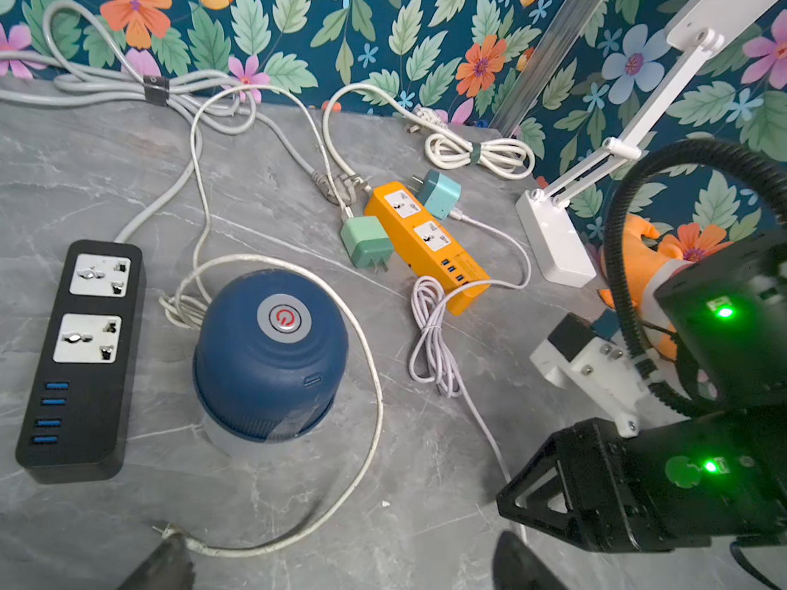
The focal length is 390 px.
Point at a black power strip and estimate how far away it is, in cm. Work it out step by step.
Pixel: (80, 357)
Endpoints: (66, 481), (96, 241)
Apparent span = √((96 − 66)² + (481 − 241)²) = 242 px
True span ≈ 15.8 cm
Distance = focal length × true span ÷ apparent span = 390 × 15.8 ÷ 242 = 25.5 cm
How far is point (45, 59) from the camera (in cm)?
40.4
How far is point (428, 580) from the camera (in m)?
0.274
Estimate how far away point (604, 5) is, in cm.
56.5
